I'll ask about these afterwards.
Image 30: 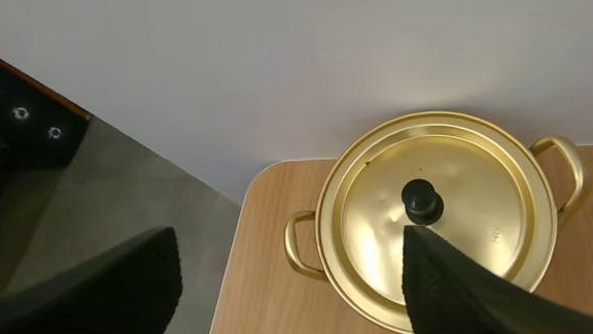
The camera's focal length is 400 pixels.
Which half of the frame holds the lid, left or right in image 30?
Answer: Right
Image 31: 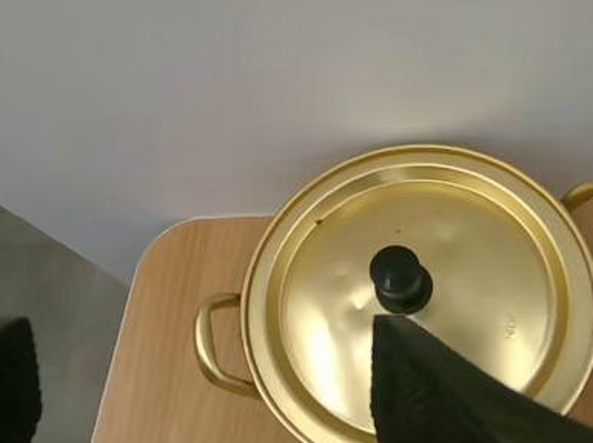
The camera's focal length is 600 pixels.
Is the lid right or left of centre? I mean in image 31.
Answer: Right
